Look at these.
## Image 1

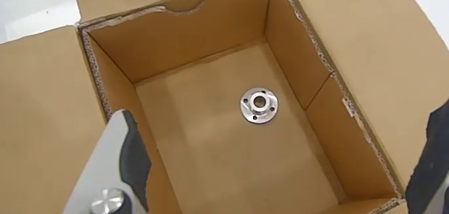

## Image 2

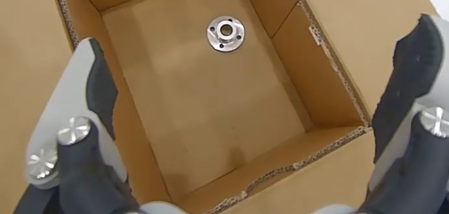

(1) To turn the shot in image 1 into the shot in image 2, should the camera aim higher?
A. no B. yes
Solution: A.
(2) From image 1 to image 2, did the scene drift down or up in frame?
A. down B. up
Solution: B.
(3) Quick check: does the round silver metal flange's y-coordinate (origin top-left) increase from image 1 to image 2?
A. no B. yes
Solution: A.
